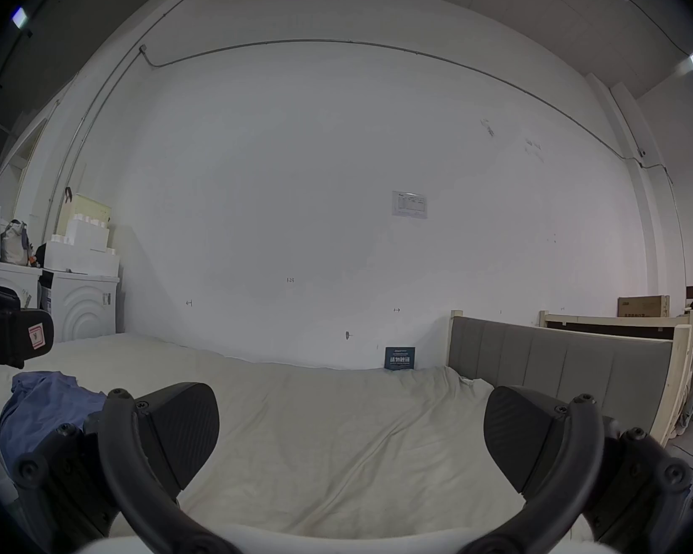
The point at [483, 393] is how far from the camera? Answer: 0.70 m.
What's the camera's distance to the point at [351, 241]? Answer: 1.33 m.
Compute the depth of the point at [194, 124] in camera coordinates. Answer: 1.34 m.
What's the distance between the point at [483, 393] and the point at [456, 192]? Answer: 1.23 m.
